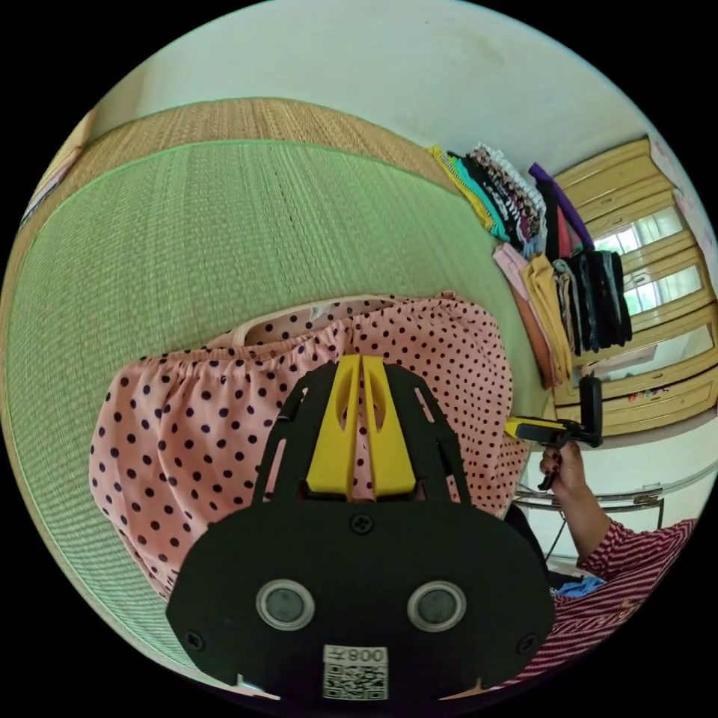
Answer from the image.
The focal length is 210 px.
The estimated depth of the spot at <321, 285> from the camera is 25.6 centimetres.
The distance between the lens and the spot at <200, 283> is 18.0 centimetres.
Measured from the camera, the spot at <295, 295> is 23.6 centimetres away.
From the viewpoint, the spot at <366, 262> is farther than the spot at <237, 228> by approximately 9.5 centimetres.
